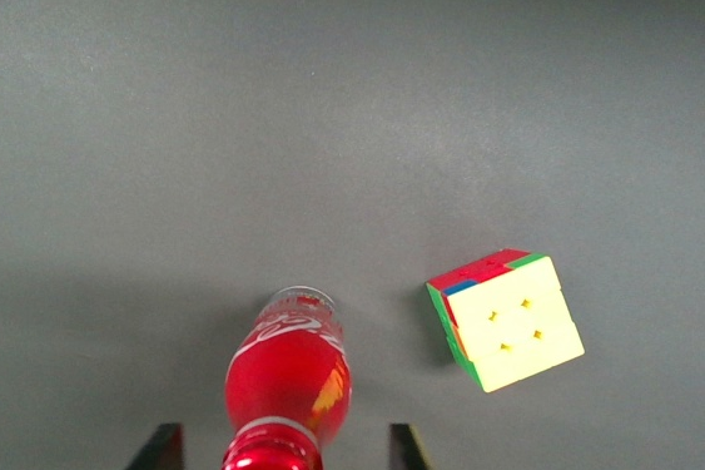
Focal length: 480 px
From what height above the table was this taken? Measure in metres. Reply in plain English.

The lens's height over the table is 0.301 m.

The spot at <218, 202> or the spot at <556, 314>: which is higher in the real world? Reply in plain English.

Of the spot at <218, 202> and the spot at <556, 314>, the spot at <556, 314> is higher.

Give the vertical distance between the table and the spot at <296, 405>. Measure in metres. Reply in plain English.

The spot at <296, 405> is 0.156 m above the table.

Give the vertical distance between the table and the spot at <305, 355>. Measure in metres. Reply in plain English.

The spot at <305, 355> is 0.127 m above the table.

